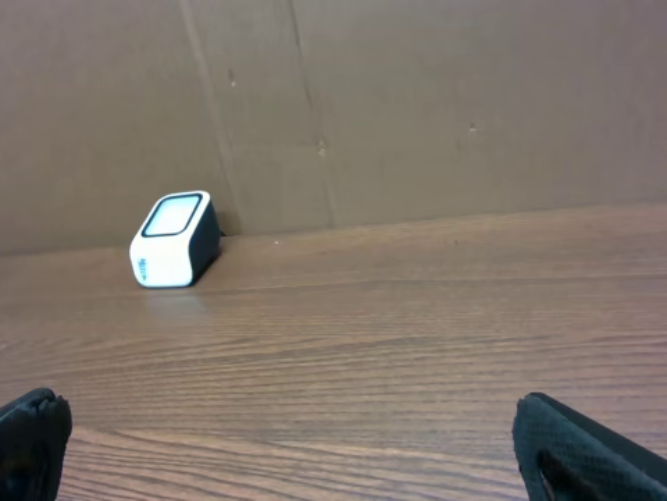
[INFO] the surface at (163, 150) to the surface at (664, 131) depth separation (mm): 137
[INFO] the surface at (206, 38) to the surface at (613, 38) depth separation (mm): 80
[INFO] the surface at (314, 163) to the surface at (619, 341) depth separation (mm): 263
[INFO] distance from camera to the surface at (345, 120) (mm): 586
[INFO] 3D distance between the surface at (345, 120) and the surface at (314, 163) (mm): 73
